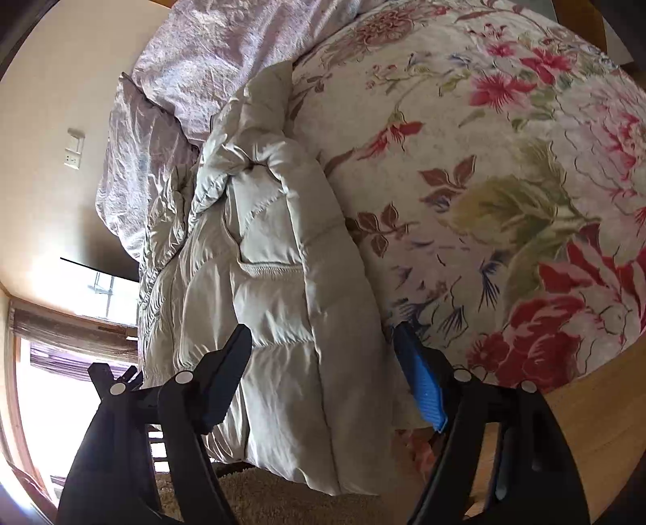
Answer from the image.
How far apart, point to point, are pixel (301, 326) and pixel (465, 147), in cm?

14.0 cm.

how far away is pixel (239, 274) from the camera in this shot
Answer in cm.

19.3 cm.

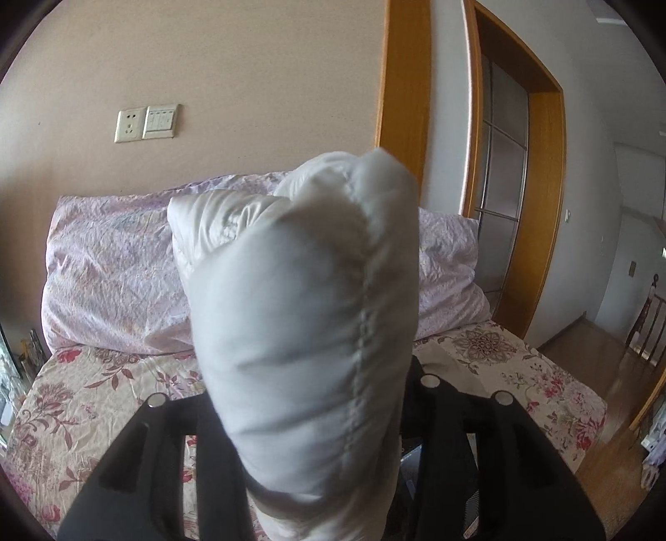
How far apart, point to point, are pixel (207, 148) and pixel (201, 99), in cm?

13.3 cm.

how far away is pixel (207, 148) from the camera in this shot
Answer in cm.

49.3 cm.

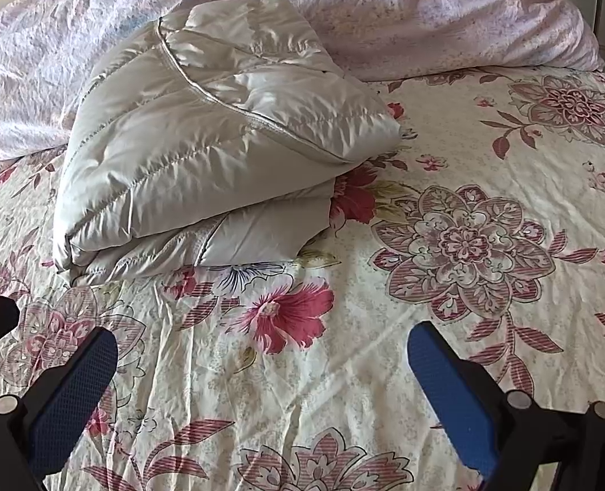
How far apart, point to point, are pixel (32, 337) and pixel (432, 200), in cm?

41.8 cm.

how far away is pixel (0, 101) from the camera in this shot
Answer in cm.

44.3 cm.

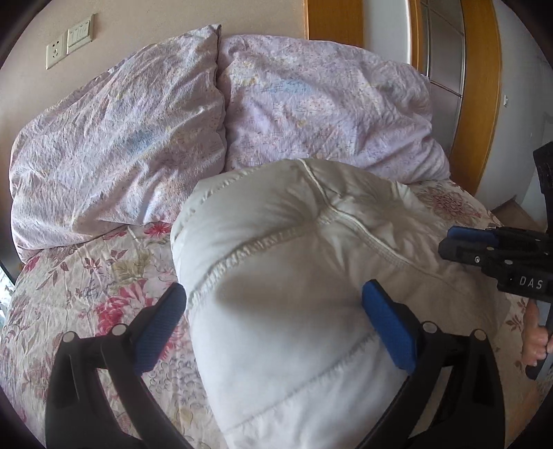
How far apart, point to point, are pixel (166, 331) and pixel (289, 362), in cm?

5.8 cm.

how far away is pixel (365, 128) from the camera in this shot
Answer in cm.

33.2 cm.

